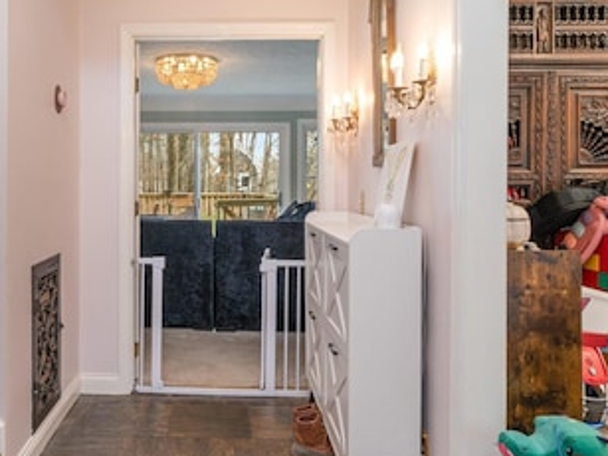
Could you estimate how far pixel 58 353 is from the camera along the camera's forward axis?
3082 mm

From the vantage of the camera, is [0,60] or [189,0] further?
[189,0]

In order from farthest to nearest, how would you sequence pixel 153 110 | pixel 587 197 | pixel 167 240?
pixel 153 110 > pixel 167 240 > pixel 587 197

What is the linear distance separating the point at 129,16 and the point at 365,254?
2.23m

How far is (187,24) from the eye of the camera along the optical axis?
11.6ft

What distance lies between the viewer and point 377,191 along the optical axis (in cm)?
291

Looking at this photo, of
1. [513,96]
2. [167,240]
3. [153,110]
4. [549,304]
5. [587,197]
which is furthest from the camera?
[153,110]

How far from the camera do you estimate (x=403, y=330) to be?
7.41ft

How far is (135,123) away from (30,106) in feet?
3.53

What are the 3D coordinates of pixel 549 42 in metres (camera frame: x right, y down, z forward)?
(1.27, -0.99, 3.46)

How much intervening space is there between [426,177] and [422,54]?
1.48 feet

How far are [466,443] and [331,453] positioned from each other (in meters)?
0.96

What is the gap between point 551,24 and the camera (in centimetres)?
347

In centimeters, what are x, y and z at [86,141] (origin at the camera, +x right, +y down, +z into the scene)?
(-131, -52, 350)

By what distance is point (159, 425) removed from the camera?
317cm

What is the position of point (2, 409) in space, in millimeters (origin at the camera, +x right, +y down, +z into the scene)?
(-1184, 716, 2304)

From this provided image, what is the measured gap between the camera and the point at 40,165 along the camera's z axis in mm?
2699

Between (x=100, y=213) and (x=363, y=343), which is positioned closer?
(x=363, y=343)

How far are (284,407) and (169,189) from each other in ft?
20.4

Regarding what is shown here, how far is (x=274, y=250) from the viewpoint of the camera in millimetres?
4981

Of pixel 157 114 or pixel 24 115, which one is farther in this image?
pixel 157 114

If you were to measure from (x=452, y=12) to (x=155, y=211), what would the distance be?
767cm

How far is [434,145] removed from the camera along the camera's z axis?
224 cm
